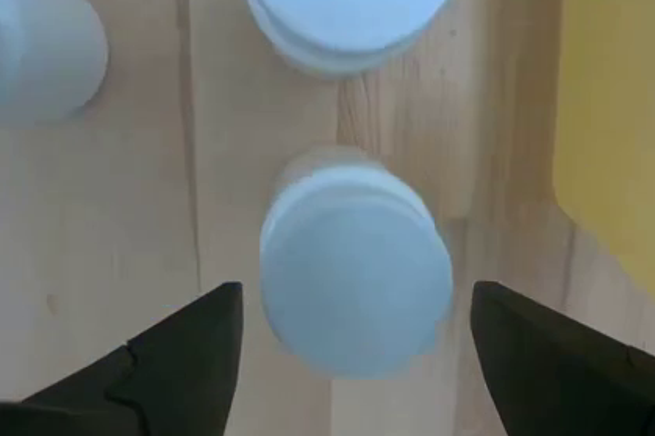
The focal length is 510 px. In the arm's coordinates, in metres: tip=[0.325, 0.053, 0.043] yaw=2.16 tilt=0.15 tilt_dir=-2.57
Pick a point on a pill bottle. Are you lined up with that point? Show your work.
Pill bottle: at (355, 274)
Where the gripper would land: (359, 299)
Offset right in the picture ~ -0.003 m
Offset up in the picture ~ 0.010 m
Picture right, in the arm's axes = (cos(yaw), sin(yaw)) = (cos(2.16), sin(2.16)) = (-0.556, 0.831)
Picture up, in the arm's axes = (-sin(yaw), cos(yaw)) = (-0.831, -0.556)
Move = offset right * picture right + offset up * picture up = -0.003 * (-0.556, 0.831) + 0.010 * (-0.831, -0.556) = (-0.007, -0.008) m
Goal = tip + move = (0.325, 0.053) + (-0.007, -0.008) = (0.318, 0.045) m
Distance to move = sqrt((-0.007)**2 + (-0.008)**2) = 0.011 m
Lined up (within 0.02 m)? 0.011 < 0.02, so yes
